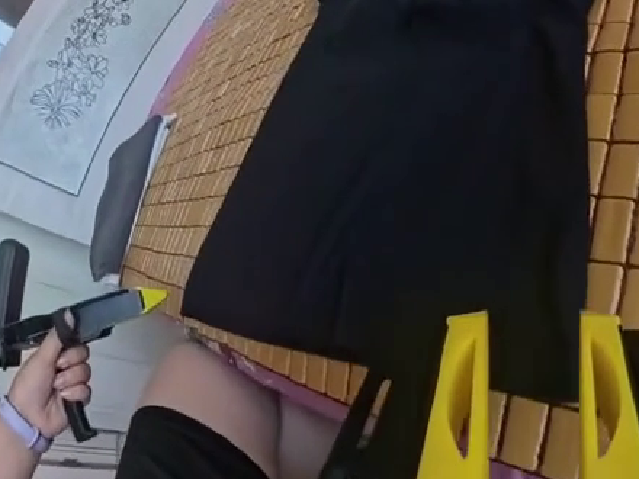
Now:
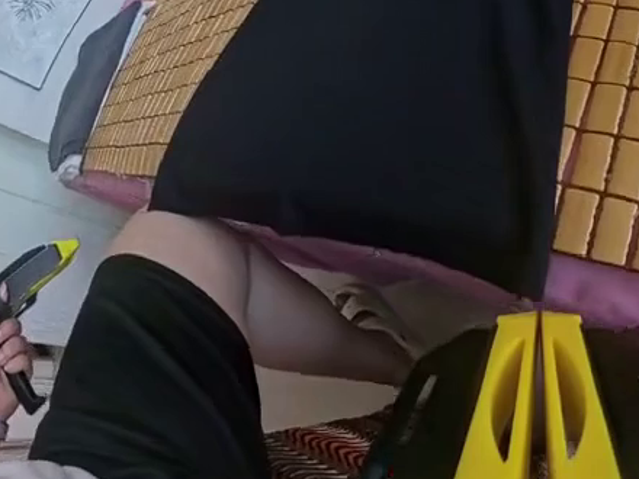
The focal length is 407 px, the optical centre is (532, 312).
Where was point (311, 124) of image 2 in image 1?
[304, 298]
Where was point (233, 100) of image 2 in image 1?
[237, 253]
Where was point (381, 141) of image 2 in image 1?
[366, 330]
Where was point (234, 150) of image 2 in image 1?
[242, 311]
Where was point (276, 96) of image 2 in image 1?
[273, 257]
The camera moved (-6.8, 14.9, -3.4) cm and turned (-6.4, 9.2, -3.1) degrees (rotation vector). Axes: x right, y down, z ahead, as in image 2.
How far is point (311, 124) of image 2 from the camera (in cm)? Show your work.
In image 1: (304, 298)
Lens distortion: too large to triangulate
Depth by eye ≈ 42.3 cm
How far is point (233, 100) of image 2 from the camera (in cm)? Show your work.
In image 1: (237, 253)
Lens distortion: too large to triangulate
Depth by eye ≈ 46.5 cm
